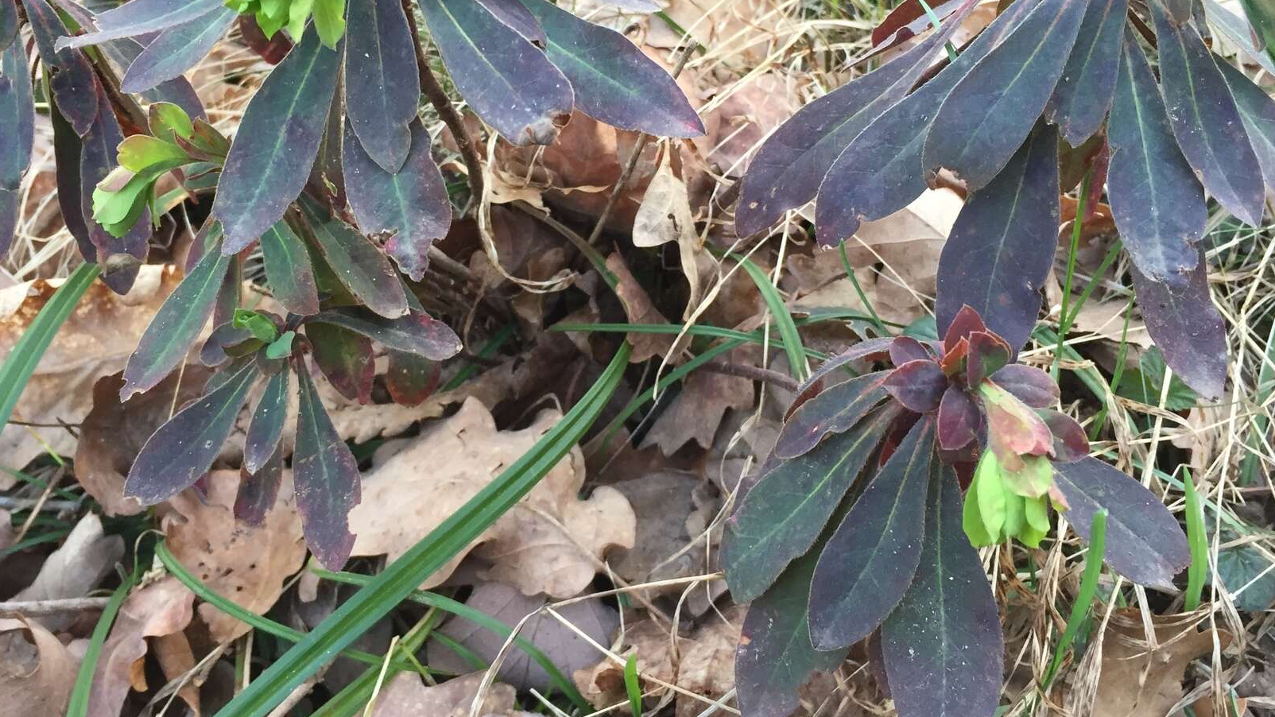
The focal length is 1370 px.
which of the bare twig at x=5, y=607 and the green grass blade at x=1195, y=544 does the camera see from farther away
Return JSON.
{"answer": "bare twig"}
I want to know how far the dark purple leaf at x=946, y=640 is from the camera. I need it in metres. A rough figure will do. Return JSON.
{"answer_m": 0.28}
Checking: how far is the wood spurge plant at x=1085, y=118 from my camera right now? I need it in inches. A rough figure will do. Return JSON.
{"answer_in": 11}
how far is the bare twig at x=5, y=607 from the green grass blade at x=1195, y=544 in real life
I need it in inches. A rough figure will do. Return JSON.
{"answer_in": 12}
